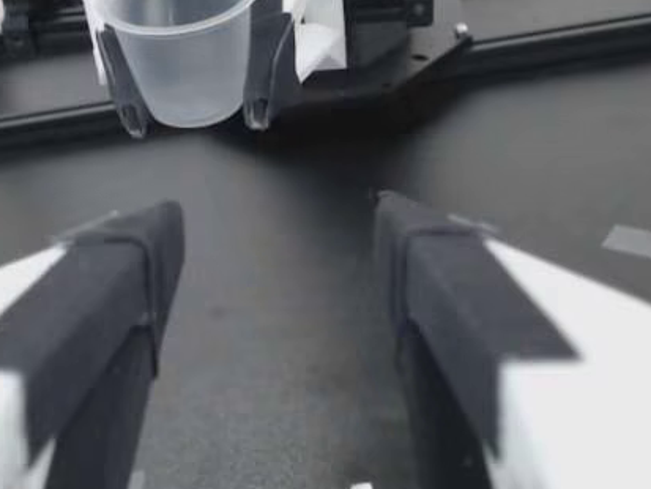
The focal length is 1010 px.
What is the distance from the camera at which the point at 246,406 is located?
484 millimetres

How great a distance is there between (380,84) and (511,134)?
9.8 cm

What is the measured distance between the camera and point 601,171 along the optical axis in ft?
1.971

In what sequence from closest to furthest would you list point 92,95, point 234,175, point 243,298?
point 243,298 < point 234,175 < point 92,95

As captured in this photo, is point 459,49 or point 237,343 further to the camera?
point 459,49

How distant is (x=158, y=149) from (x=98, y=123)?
0.062m

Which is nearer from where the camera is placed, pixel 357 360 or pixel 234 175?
pixel 357 360

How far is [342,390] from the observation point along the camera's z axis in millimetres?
483

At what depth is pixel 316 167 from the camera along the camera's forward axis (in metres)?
0.651

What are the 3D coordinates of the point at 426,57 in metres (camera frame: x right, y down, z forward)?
(0.070, -0.130, 0.702)

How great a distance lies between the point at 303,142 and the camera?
0.679 metres

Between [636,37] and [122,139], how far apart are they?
368 millimetres

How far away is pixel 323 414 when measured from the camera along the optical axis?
0.472 metres

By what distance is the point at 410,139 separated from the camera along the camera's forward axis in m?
0.661

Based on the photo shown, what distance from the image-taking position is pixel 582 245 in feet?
1.794

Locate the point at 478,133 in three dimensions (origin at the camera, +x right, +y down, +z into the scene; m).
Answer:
(0.098, -0.072, 0.656)

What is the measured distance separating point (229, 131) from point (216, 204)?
0.091 metres

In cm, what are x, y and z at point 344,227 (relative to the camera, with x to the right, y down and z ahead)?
(1.1, -1.0, 59.1)

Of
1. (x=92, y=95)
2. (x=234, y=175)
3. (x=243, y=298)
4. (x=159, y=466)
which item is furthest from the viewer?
(x=92, y=95)

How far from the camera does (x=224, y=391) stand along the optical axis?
0.493 m

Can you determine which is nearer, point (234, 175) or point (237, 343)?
point (237, 343)

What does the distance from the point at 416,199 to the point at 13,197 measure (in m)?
0.279

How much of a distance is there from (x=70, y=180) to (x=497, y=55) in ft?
1.020
